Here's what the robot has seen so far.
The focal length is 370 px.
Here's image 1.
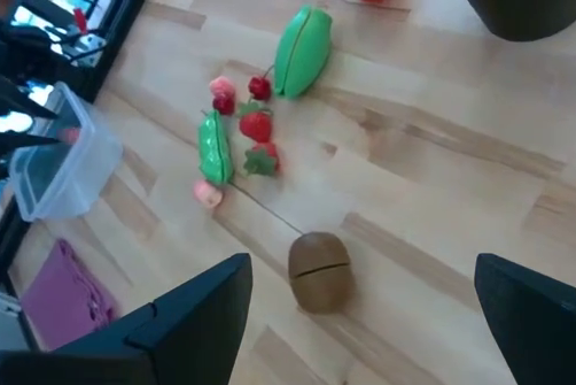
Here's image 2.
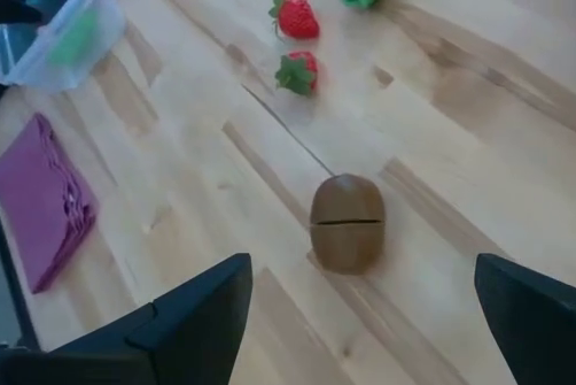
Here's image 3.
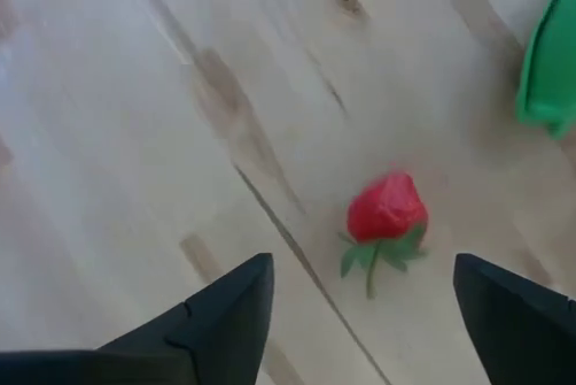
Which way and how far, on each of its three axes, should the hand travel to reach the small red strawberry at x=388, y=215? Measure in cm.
right: 0.7, then up: 0.4, then forward: 3.1

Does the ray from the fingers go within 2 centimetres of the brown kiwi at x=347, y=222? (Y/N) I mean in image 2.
N

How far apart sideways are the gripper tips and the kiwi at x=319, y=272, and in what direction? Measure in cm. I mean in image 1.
left: 2.6

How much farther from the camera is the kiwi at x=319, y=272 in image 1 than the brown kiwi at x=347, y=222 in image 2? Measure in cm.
5.0

